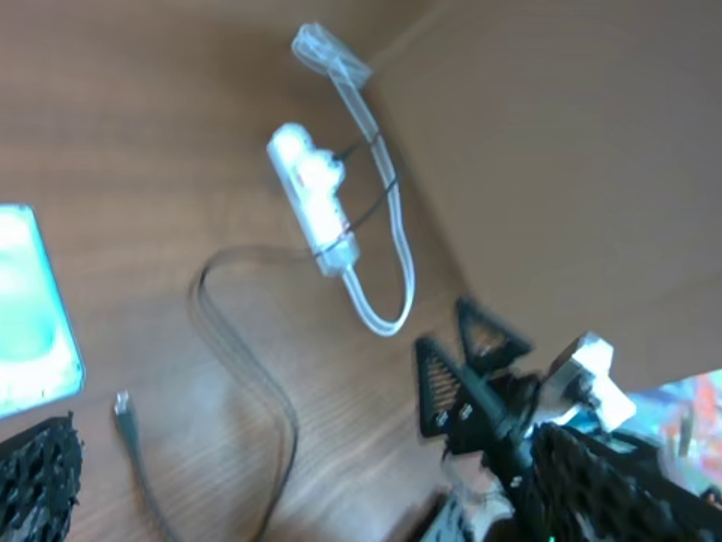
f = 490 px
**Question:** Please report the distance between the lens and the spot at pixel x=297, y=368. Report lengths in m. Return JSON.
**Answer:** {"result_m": 0.526}

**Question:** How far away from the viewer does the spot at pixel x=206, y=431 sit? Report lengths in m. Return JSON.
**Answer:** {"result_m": 0.411}

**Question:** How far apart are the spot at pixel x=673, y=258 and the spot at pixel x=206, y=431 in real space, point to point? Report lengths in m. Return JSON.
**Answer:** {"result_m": 0.747}

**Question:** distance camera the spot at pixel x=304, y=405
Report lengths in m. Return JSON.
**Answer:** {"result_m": 0.512}

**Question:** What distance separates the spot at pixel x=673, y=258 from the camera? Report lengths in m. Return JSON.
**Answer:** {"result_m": 0.801}

